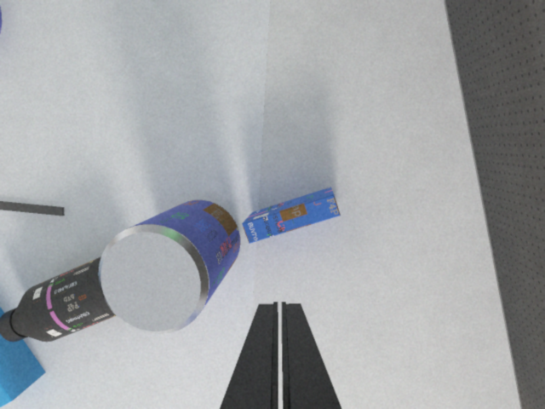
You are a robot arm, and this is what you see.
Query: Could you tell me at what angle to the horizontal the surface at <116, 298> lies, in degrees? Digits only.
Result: 0
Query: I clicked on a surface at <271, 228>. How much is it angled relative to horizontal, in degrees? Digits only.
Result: 0
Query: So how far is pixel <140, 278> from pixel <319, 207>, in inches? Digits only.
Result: 5.3
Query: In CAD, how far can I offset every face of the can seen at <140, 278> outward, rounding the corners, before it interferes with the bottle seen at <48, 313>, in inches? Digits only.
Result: 1.4
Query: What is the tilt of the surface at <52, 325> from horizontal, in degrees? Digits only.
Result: 19
